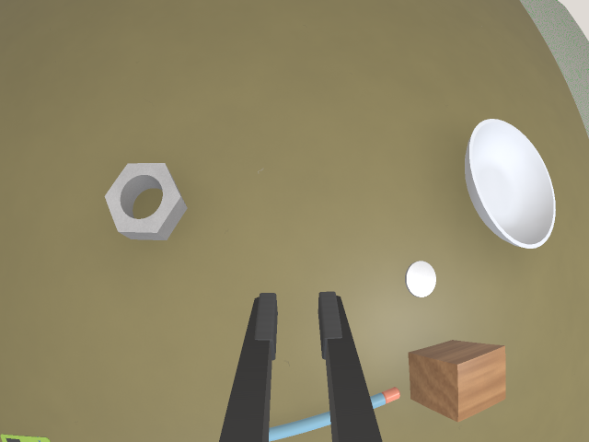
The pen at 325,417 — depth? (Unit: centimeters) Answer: 14.3
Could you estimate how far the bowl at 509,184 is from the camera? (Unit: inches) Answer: 8.3
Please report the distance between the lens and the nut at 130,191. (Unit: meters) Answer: 0.153
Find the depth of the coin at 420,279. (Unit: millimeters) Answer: 177
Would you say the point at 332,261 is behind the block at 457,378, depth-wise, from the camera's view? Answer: Yes.
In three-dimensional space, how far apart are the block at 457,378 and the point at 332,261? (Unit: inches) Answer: 3.7
